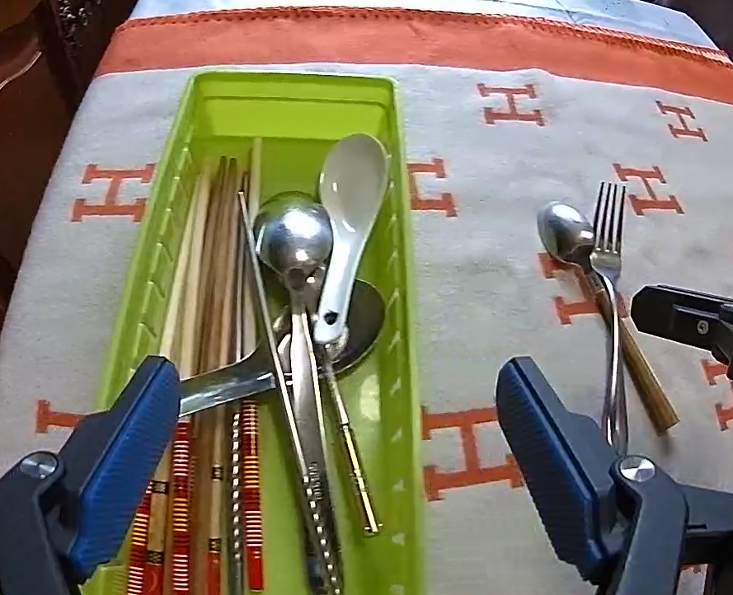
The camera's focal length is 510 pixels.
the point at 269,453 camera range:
8.1 inches
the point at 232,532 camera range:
7.2 inches
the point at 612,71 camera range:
14.9 inches
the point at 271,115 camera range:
11.0 inches
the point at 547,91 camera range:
13.6 inches
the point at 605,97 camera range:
14.0 inches
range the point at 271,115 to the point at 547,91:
8.4 inches
